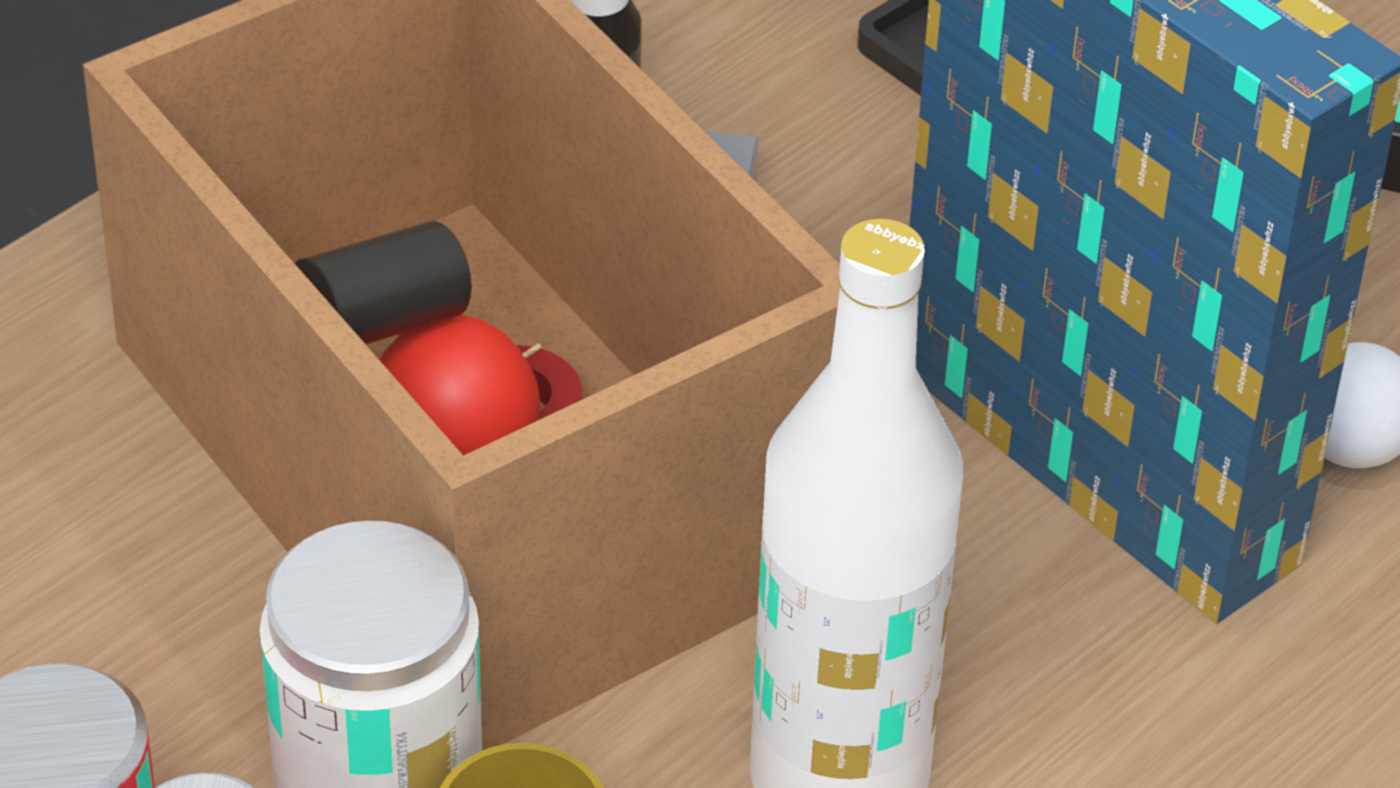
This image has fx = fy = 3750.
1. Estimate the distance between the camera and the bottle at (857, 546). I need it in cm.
about 142 cm
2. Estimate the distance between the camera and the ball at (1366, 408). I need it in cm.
about 166 cm
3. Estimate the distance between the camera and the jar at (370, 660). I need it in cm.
about 142 cm
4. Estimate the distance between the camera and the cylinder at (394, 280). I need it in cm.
about 159 cm
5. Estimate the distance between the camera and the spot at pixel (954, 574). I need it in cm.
about 165 cm
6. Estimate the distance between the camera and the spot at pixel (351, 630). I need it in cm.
about 143 cm
